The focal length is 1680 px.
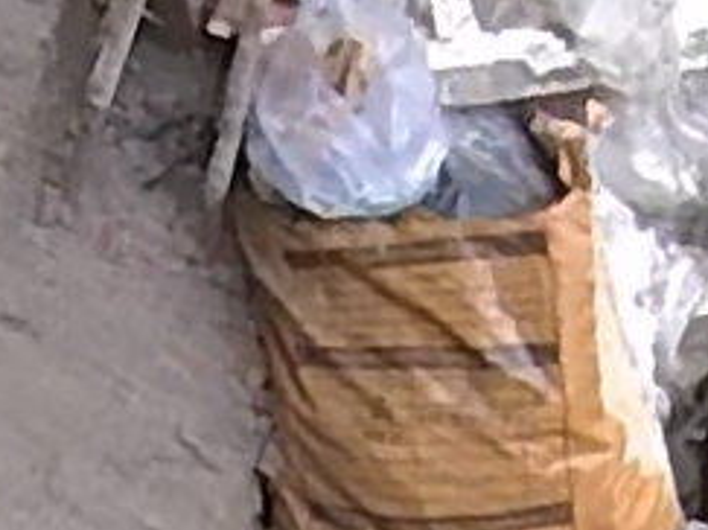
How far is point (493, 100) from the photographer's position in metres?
1.341

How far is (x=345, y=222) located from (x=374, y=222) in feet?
0.074

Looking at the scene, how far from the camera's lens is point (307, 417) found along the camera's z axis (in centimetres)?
125.4

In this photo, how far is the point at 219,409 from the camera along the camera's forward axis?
1.294 metres

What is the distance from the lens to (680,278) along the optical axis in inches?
57.55

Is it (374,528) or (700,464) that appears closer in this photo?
(374,528)

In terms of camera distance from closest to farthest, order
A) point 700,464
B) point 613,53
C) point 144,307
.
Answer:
point 613,53 → point 144,307 → point 700,464

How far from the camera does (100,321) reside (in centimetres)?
126.9

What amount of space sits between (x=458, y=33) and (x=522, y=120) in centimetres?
8.7

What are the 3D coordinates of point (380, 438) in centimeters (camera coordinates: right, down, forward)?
(1.9, 12.4, 120.5)

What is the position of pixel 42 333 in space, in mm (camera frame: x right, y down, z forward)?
(-222, 49, 1227)

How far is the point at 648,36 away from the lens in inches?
45.94

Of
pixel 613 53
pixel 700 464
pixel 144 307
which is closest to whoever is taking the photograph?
pixel 613 53

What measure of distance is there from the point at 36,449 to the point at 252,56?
1.023 feet

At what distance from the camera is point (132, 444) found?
1.224 m

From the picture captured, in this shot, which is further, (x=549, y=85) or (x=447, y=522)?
(x=549, y=85)

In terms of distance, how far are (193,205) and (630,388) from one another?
0.387m

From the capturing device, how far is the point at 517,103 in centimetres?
134.0

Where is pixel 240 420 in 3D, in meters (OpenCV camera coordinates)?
(-0.086, 0.119, 1.301)

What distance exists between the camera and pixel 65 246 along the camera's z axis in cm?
128.6

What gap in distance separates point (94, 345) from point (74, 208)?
116 mm

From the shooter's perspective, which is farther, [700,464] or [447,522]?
[700,464]

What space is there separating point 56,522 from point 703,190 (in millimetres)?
655
